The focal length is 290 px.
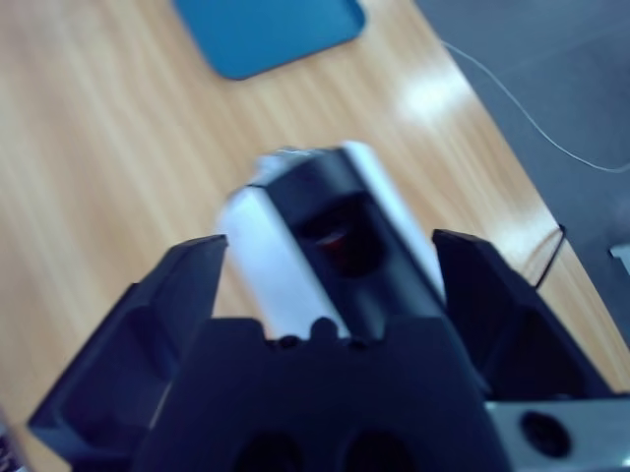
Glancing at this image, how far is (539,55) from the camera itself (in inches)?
61.69

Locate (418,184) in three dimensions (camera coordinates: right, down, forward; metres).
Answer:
(0.128, -0.088, 0.391)

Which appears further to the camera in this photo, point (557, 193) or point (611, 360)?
point (557, 193)

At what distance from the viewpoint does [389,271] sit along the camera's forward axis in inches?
5.21

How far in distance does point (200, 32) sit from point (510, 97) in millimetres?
1636

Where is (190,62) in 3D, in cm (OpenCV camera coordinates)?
(-16.5, -23.3, 36.0)

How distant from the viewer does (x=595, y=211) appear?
4.744ft

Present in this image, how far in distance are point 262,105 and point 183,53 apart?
0.116 meters

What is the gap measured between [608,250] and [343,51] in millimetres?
1748

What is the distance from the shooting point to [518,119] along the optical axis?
145.1 cm

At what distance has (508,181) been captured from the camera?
41.9cm

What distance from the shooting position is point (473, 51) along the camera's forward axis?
147.4 cm

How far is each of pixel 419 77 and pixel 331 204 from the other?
390 mm

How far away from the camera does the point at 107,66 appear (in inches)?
13.43

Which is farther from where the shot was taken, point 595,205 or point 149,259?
point 595,205

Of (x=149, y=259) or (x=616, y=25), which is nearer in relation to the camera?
(x=149, y=259)

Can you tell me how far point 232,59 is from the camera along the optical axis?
0.369 meters

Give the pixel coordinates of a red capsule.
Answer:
[340,241]
